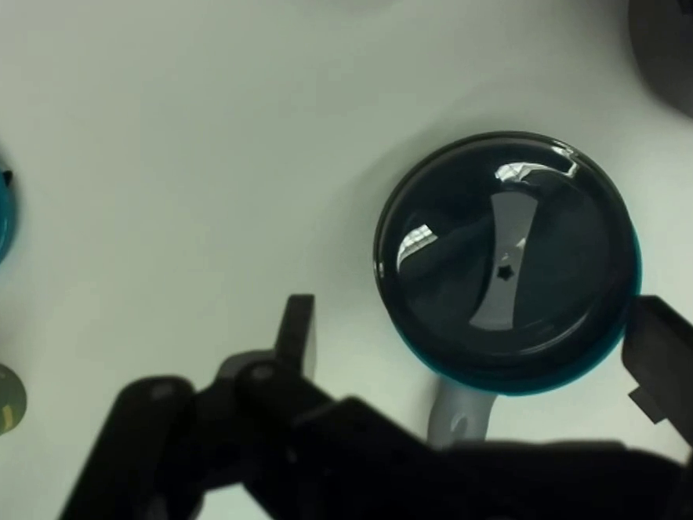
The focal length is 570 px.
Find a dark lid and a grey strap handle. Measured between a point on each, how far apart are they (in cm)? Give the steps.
Dark lid: at (508, 258), depth ≈ 25.9 cm
Grey strap handle: at (463, 405), depth ≈ 27.3 cm
Offset across the image ≈ 7.2 cm
Depth offset = 27.3 - 25.9 = 1.4 cm
Total distance = √(offset across the image² + depth offset²) = √(7.2² + 1.4²) = 7.3 cm
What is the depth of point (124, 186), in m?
0.317
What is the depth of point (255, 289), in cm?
30.9
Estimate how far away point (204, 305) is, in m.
0.315
